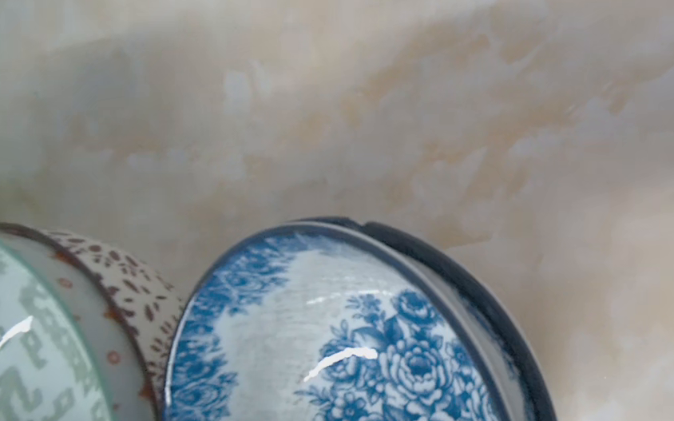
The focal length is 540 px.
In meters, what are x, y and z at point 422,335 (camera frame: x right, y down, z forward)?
(0.026, 0.035, 0.160)

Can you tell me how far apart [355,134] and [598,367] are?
115mm

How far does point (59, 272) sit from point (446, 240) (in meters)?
0.11

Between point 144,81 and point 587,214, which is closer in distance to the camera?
point 587,214

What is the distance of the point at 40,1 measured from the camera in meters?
0.29

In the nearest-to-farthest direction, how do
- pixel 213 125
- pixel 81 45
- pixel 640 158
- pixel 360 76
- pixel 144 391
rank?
1. pixel 640 158
2. pixel 144 391
3. pixel 360 76
4. pixel 213 125
5. pixel 81 45

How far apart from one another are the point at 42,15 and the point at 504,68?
0.711 feet

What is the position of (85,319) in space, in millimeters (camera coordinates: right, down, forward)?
(-64, 29, 172)

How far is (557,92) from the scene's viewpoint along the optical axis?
0.16 meters

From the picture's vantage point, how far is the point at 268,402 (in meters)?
0.17

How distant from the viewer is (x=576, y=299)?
160 mm

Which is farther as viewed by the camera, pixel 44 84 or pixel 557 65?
pixel 44 84

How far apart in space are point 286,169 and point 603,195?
12.1cm

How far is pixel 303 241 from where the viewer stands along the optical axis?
0.476ft

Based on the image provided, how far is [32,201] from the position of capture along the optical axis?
0.31 meters

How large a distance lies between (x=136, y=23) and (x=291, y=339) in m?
0.15

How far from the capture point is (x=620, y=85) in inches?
5.83

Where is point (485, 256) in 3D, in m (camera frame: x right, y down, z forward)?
(0.051, 0.015, 0.178)

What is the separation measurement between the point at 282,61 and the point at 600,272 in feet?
0.45

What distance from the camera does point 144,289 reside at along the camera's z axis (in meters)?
0.19

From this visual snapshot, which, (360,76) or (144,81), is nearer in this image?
(360,76)

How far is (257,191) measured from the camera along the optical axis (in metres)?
0.23

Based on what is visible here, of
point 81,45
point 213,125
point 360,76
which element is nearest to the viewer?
point 360,76
